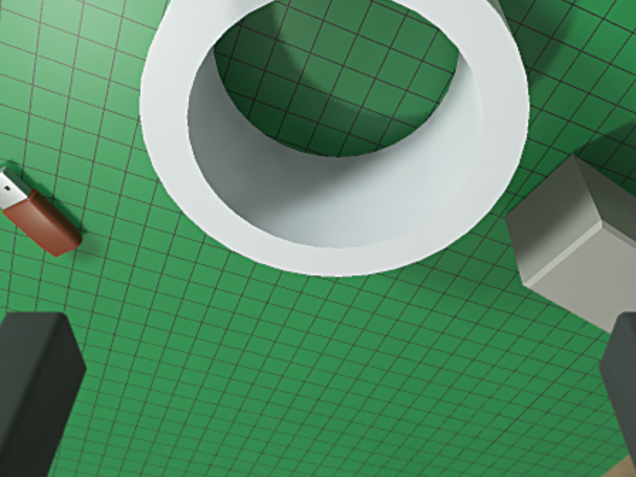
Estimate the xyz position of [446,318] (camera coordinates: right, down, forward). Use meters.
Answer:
(0.056, 0.035, 0.293)

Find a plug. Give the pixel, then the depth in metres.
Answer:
(31, 212), 0.251 metres

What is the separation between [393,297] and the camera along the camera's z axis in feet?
0.935

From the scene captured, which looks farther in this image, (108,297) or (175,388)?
(175,388)

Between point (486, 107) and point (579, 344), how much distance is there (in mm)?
170

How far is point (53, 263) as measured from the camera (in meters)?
0.277

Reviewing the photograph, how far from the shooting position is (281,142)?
9.36 inches

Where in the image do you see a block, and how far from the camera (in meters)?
(605, 250), 0.214 meters

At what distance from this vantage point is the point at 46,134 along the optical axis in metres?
0.239

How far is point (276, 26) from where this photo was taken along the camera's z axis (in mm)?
211

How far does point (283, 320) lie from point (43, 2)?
150 millimetres

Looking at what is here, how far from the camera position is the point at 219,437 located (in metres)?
0.355

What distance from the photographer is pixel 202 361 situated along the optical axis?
31.5 centimetres

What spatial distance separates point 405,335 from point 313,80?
0.128 m

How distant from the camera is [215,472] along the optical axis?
1.236ft

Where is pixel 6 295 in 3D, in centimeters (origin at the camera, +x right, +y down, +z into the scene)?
(-12.8, 2.4, 29.0)

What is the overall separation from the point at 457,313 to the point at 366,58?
0.402 ft
